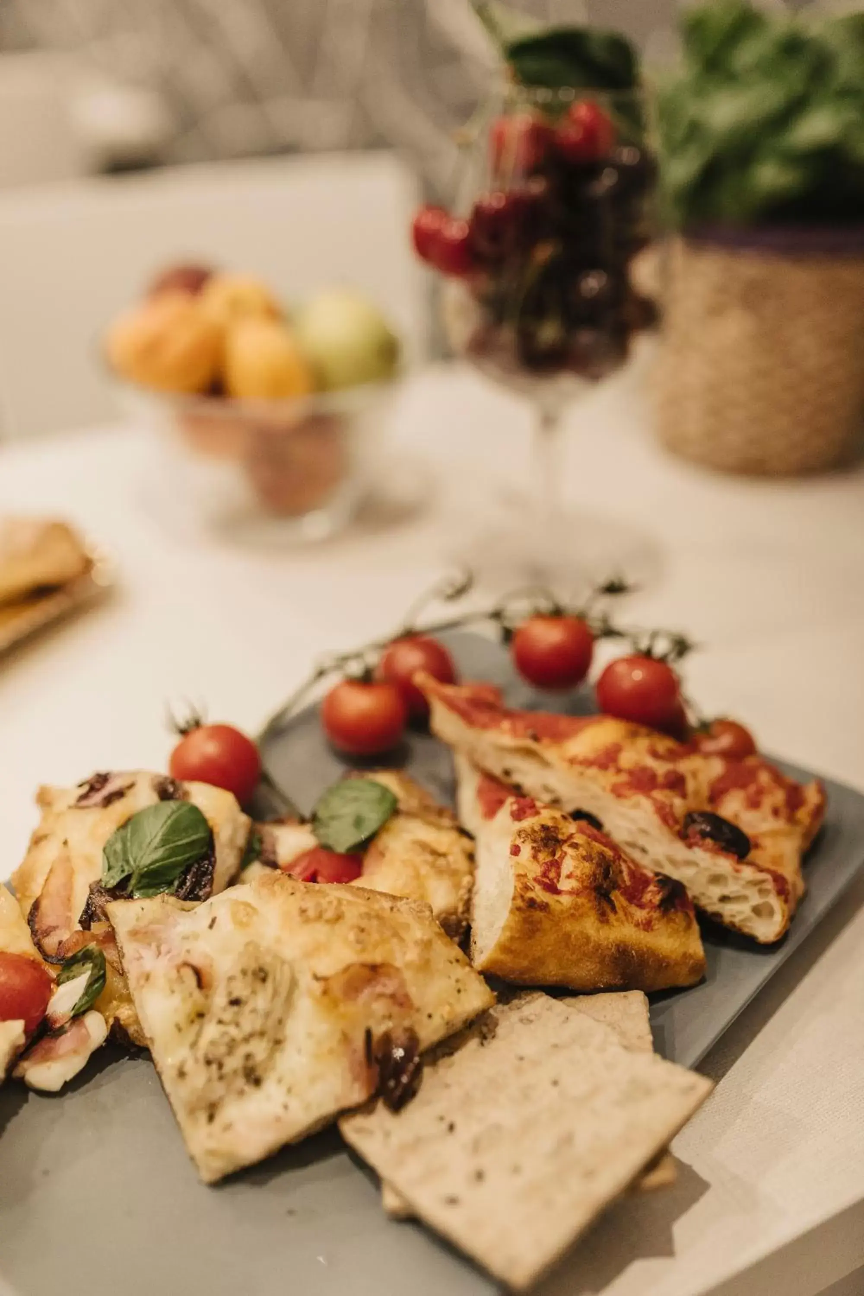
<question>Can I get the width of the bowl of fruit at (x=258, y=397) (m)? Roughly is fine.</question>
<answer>The bowl of fruit at (x=258, y=397): about 0.16 m.</answer>
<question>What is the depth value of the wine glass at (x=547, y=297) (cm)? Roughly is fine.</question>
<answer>73 cm.</answer>
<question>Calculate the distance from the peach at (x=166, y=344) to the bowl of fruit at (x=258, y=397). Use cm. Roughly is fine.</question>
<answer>It comes to 5 cm.</answer>
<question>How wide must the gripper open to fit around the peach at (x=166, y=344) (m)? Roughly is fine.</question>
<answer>Approximately 0.06 m.</answer>
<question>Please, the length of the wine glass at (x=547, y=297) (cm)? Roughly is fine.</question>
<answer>22 cm.</answer>
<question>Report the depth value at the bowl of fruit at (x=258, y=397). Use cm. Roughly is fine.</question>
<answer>About 83 cm.</answer>
